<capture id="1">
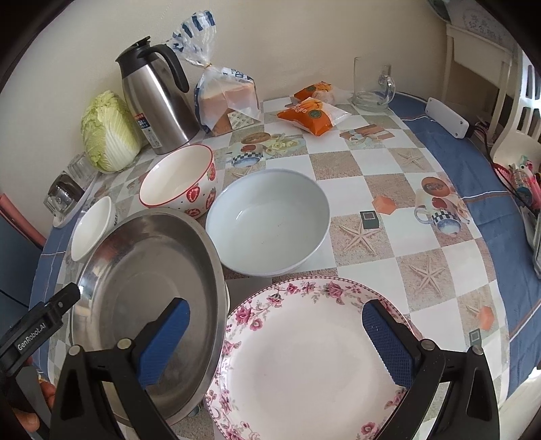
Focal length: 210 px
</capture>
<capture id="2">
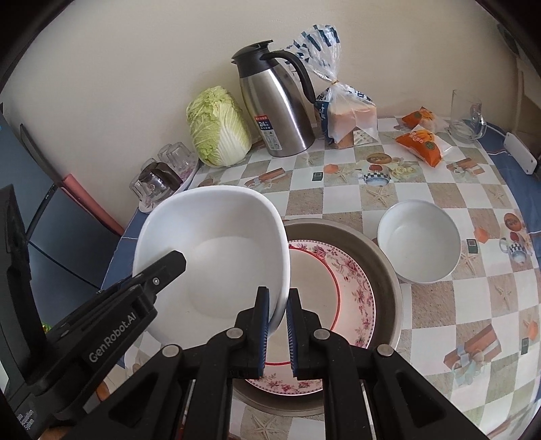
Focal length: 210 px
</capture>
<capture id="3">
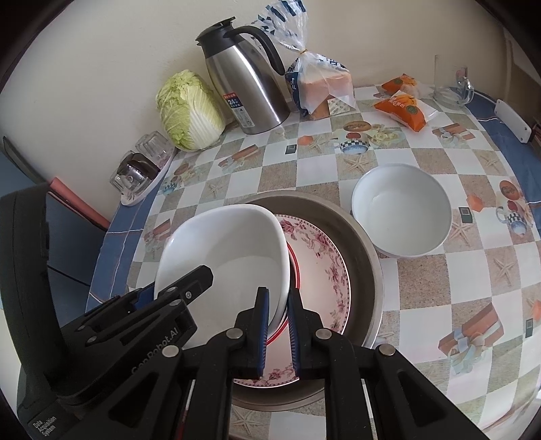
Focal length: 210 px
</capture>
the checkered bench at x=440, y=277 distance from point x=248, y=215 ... 8 in
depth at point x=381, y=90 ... 14 in
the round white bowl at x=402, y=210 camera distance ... 8 in
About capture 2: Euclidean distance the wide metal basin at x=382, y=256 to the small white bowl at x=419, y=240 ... 3 in
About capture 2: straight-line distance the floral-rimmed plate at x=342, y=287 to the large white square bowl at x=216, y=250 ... 6 in
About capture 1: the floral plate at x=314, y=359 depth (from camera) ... 6 in
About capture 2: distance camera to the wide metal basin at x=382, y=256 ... 8 in
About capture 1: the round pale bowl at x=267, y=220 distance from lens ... 8 in
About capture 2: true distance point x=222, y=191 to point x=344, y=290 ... 7 in
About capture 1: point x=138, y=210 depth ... 12 in
